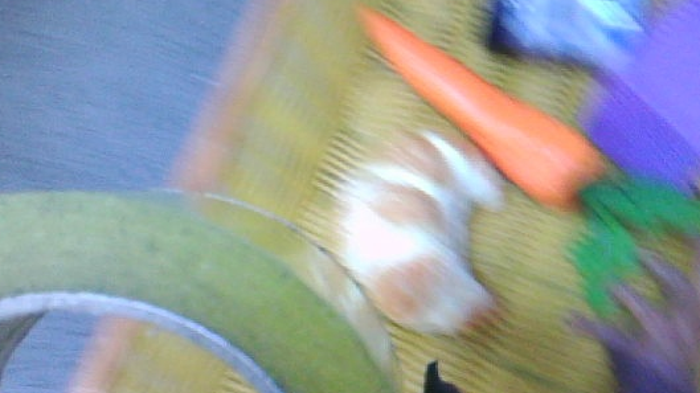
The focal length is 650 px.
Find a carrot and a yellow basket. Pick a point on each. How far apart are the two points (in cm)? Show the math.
Carrot: pixel (547, 156), depth ≈ 33.8 cm
Yellow basket: pixel (311, 99), depth ≈ 33.7 cm
Difference across the image ≈ 12.5 cm
Depth difference = 33.8 - 33.7 = 0.1 cm
Distance = √(difference across the image² + depth difference²) = √(12.5² + 0.1²) = 12.5 cm
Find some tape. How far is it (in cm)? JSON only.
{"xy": [203, 267], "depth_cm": 9.6}
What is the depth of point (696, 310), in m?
0.326
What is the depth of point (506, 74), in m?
0.368
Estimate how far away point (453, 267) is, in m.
0.310
